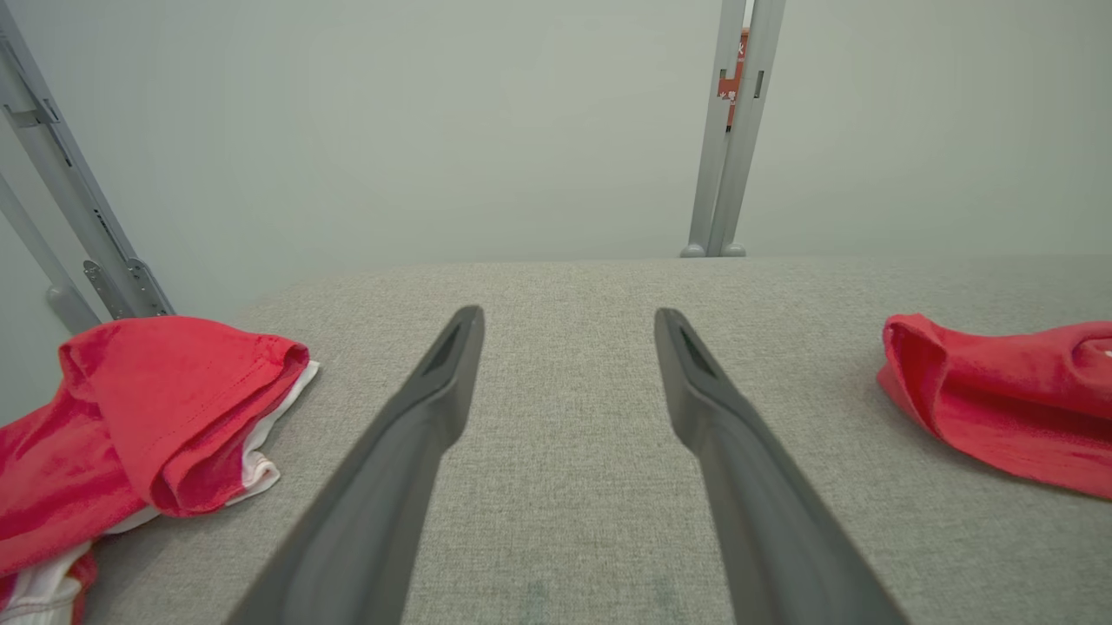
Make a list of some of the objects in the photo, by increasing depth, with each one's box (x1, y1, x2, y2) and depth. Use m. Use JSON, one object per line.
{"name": "red cloth", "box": [0, 316, 308, 578], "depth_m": 0.197}
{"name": "grey metal post", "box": [680, 0, 745, 257], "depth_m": 0.532}
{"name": "grey metal post", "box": [707, 0, 786, 256], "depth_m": 0.602}

